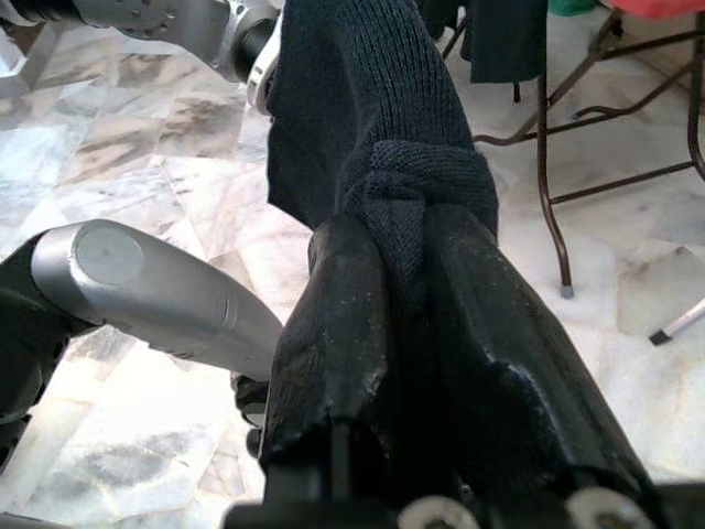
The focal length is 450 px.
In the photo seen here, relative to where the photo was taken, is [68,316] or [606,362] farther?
[606,362]

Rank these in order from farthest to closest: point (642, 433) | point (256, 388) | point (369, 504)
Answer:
point (642, 433), point (256, 388), point (369, 504)

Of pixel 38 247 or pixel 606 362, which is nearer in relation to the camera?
pixel 38 247

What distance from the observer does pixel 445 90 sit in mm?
97

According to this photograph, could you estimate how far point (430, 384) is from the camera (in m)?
0.07

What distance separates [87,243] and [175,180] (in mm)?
1046

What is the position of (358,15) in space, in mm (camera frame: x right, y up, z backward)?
(1, 53, -96)

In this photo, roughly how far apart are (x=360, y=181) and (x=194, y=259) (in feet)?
1.09

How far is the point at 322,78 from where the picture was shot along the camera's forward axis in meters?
0.11

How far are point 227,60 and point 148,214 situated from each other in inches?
39.20

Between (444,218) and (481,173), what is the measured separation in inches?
0.83

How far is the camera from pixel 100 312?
1.048 ft

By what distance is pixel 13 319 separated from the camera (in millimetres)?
278

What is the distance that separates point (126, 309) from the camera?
32.9cm

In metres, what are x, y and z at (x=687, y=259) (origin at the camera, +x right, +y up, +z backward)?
(0.819, -0.002, -1.078)

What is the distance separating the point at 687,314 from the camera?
3.175ft

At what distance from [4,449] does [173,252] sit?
0.17 m

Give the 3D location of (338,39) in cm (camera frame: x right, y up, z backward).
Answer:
(-0.3, 5.1, -10.2)

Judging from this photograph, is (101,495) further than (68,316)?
Yes

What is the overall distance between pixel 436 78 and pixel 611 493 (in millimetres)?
82

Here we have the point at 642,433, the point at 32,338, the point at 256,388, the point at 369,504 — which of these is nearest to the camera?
the point at 369,504

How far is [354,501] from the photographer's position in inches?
2.40

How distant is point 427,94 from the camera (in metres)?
0.10
